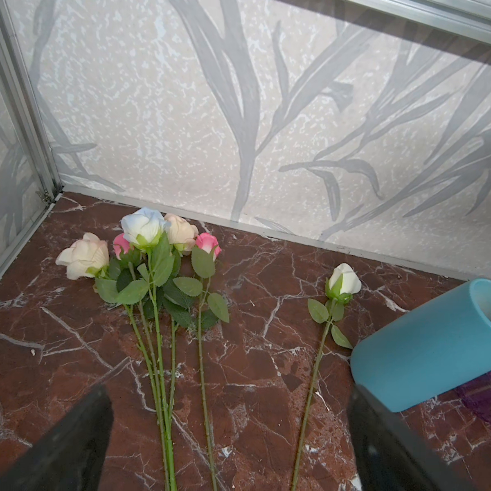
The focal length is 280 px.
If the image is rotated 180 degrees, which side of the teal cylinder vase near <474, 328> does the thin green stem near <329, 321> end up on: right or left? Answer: right
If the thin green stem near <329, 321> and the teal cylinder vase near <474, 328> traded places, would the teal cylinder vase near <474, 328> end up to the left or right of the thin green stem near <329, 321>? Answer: left
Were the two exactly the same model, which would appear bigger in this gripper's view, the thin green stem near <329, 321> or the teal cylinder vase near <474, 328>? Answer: the teal cylinder vase
